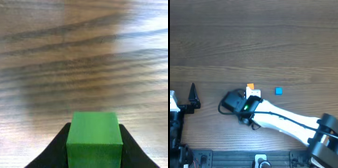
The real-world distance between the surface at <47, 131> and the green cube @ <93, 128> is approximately 65 mm.
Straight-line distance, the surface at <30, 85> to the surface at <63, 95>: 25 mm.
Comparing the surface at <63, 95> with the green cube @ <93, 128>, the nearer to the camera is the green cube @ <93, 128>.
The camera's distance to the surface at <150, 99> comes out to 117 mm.
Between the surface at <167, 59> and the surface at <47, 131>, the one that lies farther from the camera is the surface at <47, 131>.
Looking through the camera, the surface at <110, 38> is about 102 mm away.
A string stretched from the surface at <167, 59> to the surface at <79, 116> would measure 73 mm.
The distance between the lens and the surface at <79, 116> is 89 mm.
